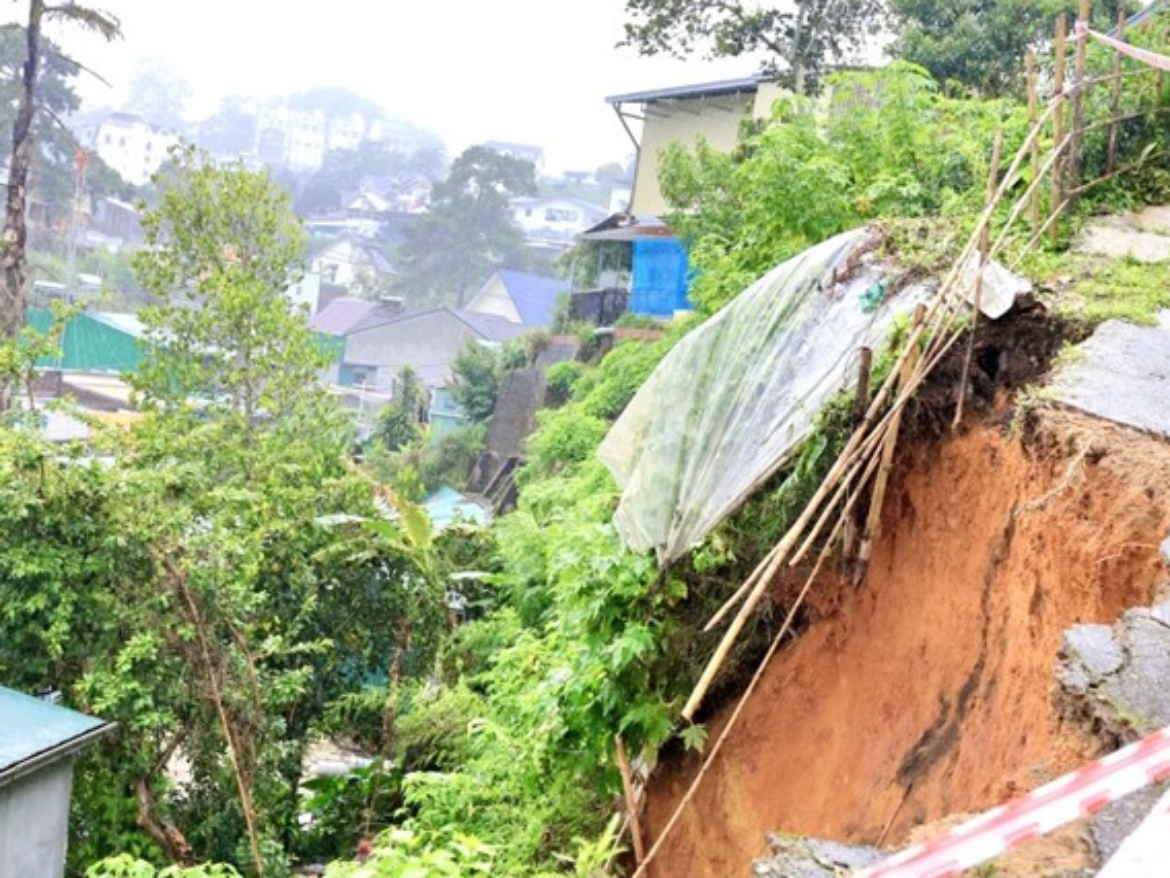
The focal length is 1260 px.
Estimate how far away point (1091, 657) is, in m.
4.004
